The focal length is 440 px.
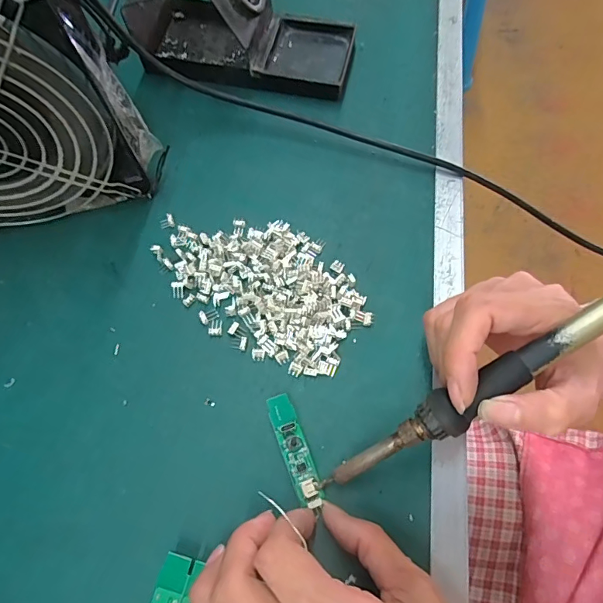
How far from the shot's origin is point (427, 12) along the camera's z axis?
38.5cm

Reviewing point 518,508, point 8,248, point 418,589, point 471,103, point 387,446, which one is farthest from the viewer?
point 471,103

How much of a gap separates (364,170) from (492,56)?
1454 millimetres

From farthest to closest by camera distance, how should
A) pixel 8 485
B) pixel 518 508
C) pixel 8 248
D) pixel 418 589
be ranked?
pixel 518 508 → pixel 8 248 → pixel 8 485 → pixel 418 589

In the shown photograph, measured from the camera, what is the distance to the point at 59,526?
0.762ft

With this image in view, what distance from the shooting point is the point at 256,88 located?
350 mm

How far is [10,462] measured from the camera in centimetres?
24.8

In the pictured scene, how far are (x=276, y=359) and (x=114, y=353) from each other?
3.86 inches

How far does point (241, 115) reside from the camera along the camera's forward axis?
1.137 feet

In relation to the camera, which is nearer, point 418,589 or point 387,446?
point 418,589

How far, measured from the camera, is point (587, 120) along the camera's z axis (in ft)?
4.410

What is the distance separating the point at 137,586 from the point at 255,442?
0.088 metres

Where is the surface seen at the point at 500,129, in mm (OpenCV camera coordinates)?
(622, -535, 1353)

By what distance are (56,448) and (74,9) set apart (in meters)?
0.236

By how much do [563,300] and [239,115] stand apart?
10.52 inches

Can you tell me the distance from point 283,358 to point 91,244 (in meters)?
0.153

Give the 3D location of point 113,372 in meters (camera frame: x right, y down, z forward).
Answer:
(-0.110, 0.042, 0.266)

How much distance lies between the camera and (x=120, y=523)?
23.1 cm

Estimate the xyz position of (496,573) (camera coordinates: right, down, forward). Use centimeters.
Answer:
(16.3, 22.7, 35.3)

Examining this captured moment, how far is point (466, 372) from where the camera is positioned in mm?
188

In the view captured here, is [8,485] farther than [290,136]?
No

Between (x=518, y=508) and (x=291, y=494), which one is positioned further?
(x=518, y=508)

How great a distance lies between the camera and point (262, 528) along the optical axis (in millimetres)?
203
